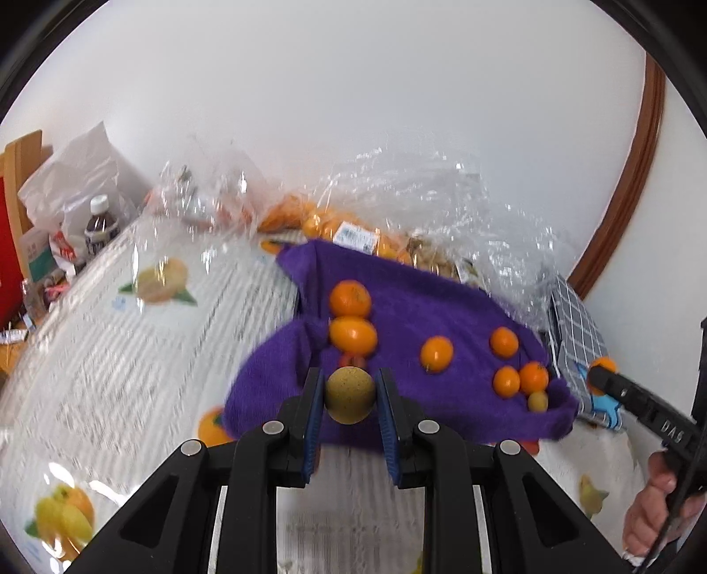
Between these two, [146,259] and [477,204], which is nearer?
[146,259]

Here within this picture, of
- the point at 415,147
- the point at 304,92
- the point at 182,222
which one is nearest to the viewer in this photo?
the point at 182,222

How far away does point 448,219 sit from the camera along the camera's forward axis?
40.8cm

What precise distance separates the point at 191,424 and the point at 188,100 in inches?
19.31

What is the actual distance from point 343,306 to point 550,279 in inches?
13.94

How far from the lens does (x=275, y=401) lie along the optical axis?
15.4 cm

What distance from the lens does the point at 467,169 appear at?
0.423m

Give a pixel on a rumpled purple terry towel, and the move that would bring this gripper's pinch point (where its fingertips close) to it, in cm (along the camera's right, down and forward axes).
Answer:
(411, 309), offset (7.6, -3.1, 19.6)

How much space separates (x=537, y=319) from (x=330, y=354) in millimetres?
329

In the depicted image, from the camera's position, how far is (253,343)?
0.216 m

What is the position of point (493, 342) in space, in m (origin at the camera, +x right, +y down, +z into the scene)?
(0.185, 0.047, 0.311)

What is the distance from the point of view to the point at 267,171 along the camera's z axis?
0.409 metres

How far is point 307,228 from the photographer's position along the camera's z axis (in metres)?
0.378

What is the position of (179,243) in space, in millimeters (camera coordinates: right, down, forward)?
(-180, -66, 242)

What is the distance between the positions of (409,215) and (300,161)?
203 millimetres

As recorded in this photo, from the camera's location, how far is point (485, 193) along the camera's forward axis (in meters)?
0.433

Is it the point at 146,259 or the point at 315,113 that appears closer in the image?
the point at 146,259

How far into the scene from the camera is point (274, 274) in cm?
29.6
